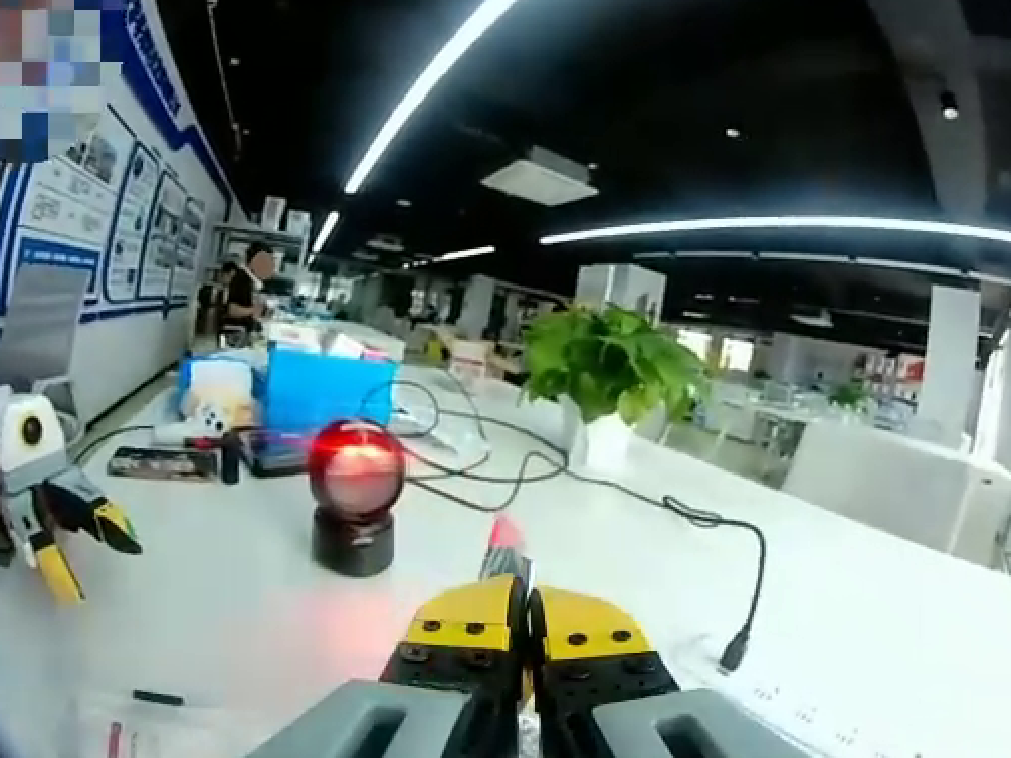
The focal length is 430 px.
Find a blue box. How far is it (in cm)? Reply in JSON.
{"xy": [312, 389], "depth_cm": 60.3}
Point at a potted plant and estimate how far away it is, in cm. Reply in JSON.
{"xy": [608, 364], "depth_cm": 72.8}
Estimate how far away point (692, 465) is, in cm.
90.5
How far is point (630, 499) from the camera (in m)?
0.65
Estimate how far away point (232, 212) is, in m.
4.75
